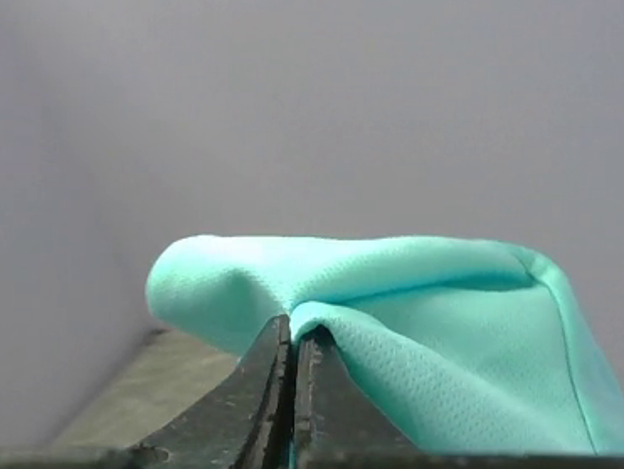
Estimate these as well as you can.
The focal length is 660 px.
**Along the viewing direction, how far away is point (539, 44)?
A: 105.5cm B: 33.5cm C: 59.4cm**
C

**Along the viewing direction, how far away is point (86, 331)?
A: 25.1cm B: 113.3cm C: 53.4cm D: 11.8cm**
B

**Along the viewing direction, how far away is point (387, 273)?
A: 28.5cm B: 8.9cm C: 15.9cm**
C

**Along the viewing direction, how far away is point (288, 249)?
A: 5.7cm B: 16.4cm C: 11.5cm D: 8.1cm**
B

